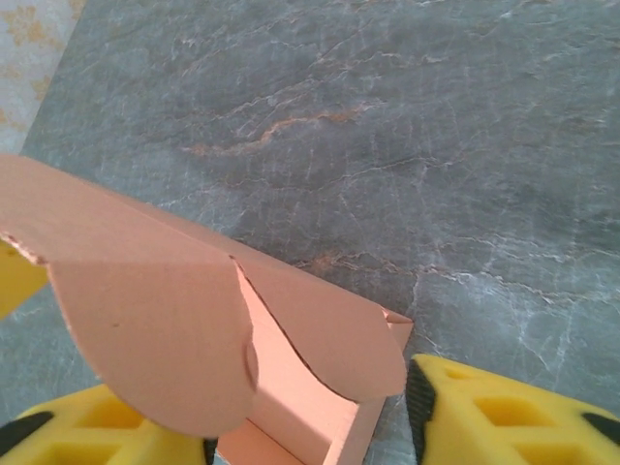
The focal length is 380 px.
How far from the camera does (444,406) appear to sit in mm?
68

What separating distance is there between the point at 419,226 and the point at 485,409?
14.8cm

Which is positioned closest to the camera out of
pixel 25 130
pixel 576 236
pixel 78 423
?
pixel 78 423

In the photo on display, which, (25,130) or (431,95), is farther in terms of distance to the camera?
(25,130)

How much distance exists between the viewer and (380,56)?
250 mm

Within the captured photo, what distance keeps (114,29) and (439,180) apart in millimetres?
466

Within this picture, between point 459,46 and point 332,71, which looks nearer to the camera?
point 459,46

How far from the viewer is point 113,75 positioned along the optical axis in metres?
0.443

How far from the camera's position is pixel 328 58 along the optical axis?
0.273 metres

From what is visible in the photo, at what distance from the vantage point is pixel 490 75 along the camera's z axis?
0.208m

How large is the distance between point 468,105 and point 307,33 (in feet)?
0.477

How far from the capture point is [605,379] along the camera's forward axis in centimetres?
15.6

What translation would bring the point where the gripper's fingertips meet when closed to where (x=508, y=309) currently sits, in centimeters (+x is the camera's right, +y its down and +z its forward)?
(9.2, 0.3, 8.6)

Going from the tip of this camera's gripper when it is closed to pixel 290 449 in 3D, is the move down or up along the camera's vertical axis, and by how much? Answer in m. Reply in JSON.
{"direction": "down", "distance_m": 0.092}

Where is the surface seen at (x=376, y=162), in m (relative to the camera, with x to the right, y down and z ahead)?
(0.039, -0.041, 0.234)

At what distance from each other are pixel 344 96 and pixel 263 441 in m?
0.225

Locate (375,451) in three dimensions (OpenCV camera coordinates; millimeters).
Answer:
(32, 117, 197)

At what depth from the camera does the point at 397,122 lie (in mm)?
232

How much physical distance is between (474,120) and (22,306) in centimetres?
51.0

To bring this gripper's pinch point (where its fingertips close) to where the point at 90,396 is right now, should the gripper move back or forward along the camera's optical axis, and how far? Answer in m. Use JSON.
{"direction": "back", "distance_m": 0.025}

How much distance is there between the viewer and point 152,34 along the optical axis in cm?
41.7

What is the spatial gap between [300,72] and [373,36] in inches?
2.33

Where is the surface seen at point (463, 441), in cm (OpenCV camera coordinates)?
(2.4, 3.4, 6.1)

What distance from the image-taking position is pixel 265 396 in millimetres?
234

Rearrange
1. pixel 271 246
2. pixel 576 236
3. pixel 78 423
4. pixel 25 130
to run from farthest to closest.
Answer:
pixel 25 130 → pixel 271 246 → pixel 576 236 → pixel 78 423

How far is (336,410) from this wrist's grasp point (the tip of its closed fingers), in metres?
0.133

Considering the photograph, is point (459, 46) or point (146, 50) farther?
point (146, 50)
